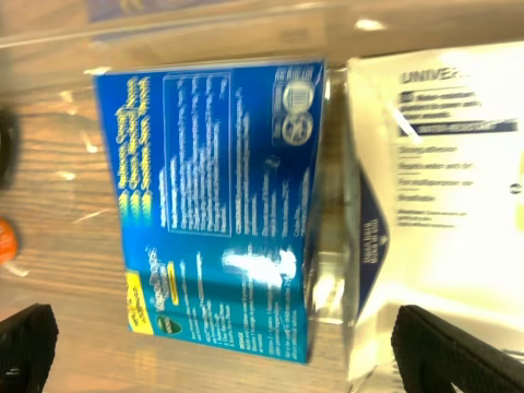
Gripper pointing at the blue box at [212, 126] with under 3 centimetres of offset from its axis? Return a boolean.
False
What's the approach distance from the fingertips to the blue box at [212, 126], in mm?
About 42 millimetres
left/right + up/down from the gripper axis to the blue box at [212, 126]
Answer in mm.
2 millimetres left, 44 millimetres up
